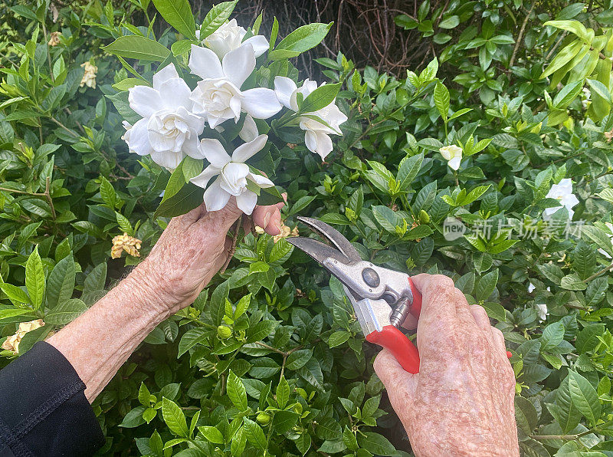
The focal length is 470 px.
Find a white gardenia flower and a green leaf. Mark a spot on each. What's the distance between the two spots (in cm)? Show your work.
White gardenia flower: pixel (164, 120), depth ≈ 40.4 cm
Green leaf: pixel (138, 48), depth ≈ 41.5 cm
Gap across the image ≈ 7.1 cm
Depth gap = 41.5 - 40.4 = 1.1 cm
Total distance = √(gap across the image² + depth gap²) = √(7.1² + 1.1²) = 7.2 cm
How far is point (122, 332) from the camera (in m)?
0.496
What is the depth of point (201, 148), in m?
0.423
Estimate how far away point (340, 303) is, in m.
0.610
